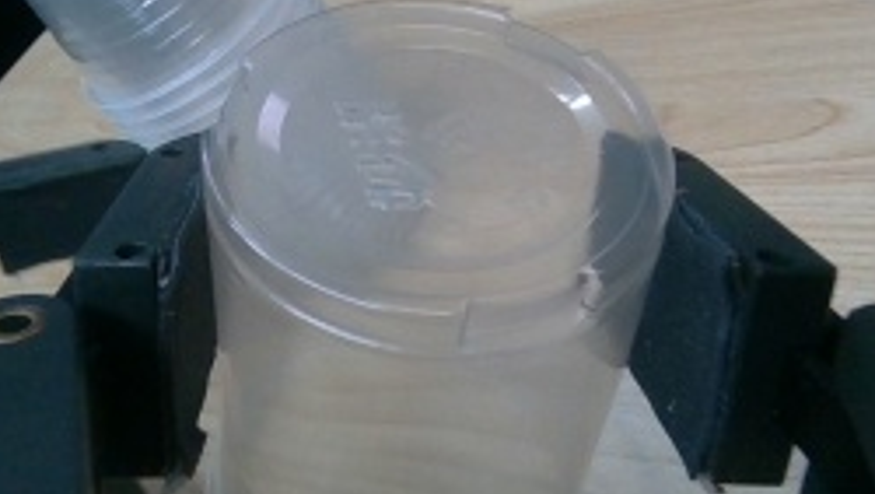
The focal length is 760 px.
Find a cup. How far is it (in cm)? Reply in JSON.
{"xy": [439, 166], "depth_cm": 8.7}
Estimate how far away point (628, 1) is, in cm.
26.5
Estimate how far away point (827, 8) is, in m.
0.218
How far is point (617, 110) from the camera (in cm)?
9.2
